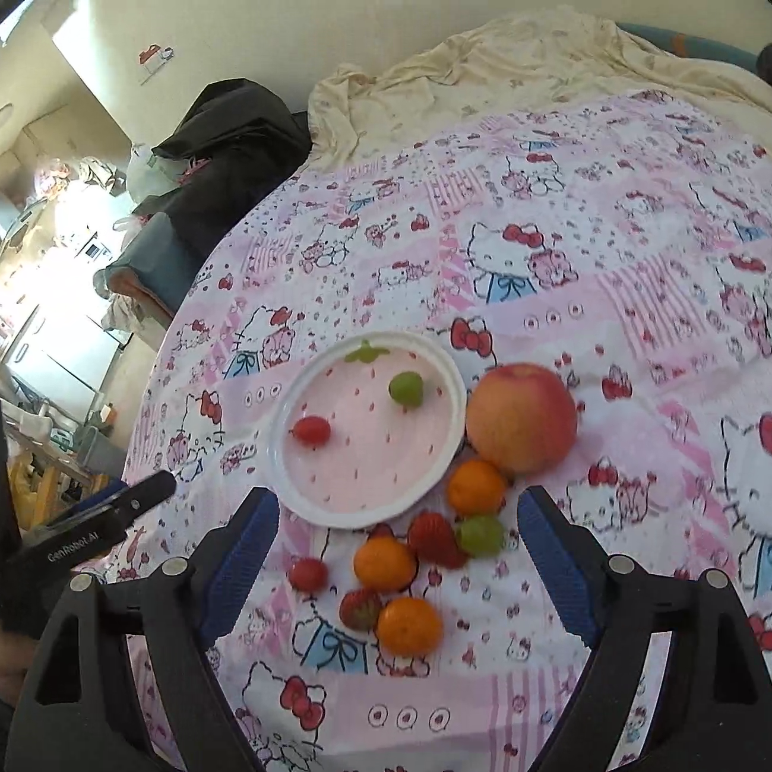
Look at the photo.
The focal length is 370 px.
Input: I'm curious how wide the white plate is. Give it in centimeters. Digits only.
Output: 19.7
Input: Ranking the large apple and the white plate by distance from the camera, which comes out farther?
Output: white plate
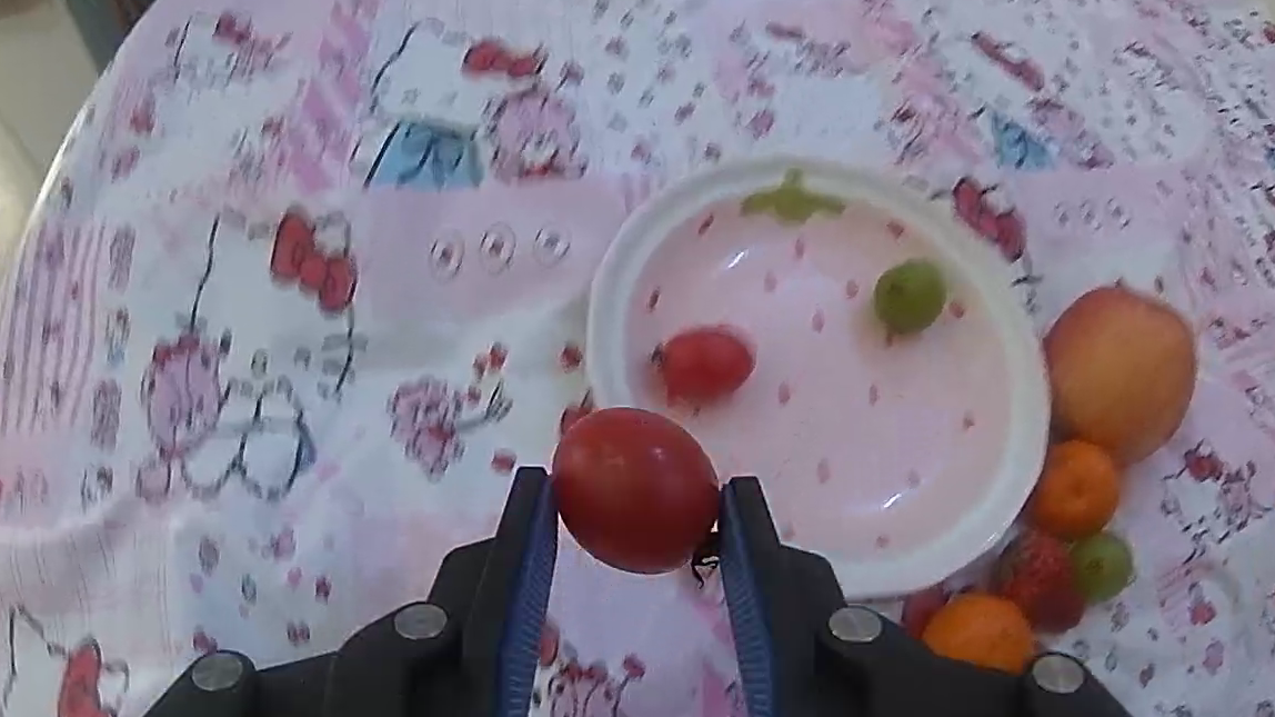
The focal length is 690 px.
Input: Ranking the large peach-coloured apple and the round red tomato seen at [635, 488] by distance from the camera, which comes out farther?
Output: large peach-coloured apple
